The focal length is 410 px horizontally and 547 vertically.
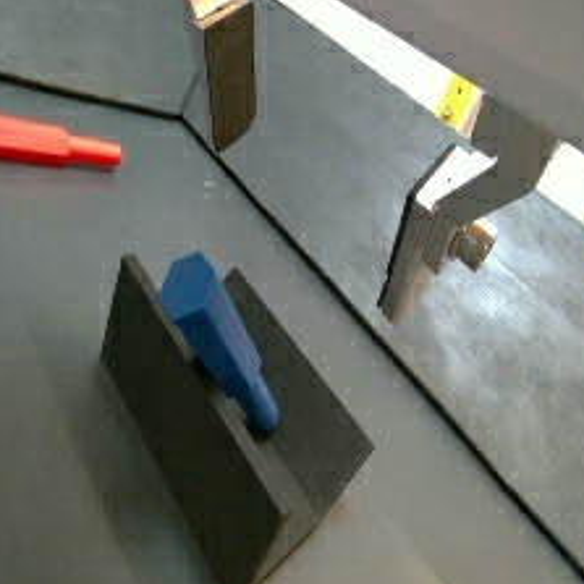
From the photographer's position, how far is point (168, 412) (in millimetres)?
182

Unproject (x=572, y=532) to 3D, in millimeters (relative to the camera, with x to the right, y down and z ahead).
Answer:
(201, 130, 299)

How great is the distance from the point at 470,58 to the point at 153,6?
1.680 ft

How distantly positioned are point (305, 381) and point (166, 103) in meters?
0.377

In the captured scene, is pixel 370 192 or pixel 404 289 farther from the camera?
pixel 370 192

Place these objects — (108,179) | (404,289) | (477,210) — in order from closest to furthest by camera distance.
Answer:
1. (477,210)
2. (404,289)
3. (108,179)

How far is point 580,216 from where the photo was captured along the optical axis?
17.20 inches

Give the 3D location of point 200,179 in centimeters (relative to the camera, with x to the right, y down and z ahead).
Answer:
(-9.8, -9.0, 43.3)

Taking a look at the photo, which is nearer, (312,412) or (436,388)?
(312,412)

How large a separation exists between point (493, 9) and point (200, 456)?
0.152 m

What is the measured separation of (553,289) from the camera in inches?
14.44

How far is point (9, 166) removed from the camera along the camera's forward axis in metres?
0.286

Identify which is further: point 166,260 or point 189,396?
point 166,260

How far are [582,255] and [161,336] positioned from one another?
378 millimetres

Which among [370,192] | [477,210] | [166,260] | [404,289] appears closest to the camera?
[477,210]

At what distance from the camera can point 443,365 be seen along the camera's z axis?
0.355 metres

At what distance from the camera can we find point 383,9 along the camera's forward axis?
0.075 meters

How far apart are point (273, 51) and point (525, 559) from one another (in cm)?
48.8

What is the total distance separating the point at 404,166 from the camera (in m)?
0.438

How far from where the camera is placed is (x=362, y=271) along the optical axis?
399mm

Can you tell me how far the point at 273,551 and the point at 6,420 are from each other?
12.3 cm

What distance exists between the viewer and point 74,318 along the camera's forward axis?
8.82 inches

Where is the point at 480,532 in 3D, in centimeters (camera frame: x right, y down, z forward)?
(12.4, 11.9, 27.2)
